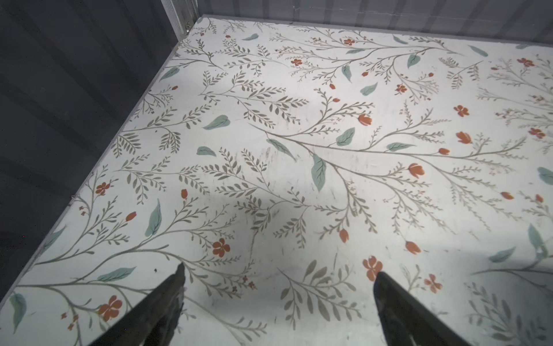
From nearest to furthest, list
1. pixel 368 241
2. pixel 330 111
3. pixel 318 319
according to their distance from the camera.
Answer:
pixel 318 319 → pixel 368 241 → pixel 330 111

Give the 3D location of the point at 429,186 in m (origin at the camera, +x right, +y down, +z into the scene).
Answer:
(0.149, 0.013, 0.189)

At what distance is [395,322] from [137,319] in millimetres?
98

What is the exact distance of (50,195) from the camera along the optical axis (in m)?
0.219

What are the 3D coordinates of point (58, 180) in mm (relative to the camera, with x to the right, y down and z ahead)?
(-254, 8, 226)

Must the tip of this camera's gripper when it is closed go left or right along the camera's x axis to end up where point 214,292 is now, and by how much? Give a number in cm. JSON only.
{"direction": "left", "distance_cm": 4.9}

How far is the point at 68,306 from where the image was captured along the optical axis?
0.151 m

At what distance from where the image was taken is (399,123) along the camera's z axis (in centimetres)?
22.5

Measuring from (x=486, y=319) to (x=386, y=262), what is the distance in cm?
7.2

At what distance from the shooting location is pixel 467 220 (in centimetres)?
17.4

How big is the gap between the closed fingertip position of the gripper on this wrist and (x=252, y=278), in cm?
7.2

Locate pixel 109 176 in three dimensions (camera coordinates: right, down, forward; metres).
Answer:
(-0.175, 0.004, 0.202)

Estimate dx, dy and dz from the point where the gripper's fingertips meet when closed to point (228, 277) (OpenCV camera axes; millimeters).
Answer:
(-38, 29, 64)

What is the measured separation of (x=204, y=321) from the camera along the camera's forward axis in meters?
0.145

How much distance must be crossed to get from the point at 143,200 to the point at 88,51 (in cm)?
19.7

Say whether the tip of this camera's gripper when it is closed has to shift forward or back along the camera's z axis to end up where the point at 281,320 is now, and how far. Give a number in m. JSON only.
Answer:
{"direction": "forward", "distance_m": 0.050}

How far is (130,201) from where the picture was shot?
189 mm

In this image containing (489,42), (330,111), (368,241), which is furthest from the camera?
(489,42)

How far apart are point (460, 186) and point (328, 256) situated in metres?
0.147

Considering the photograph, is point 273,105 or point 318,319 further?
point 273,105

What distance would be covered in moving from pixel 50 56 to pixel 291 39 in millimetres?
290

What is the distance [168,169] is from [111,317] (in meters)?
0.121

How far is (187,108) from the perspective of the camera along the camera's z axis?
24.3 cm

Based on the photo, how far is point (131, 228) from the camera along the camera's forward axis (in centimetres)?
17.8

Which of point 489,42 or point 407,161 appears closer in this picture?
point 407,161

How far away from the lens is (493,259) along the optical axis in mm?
159

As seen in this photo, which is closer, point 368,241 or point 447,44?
point 368,241
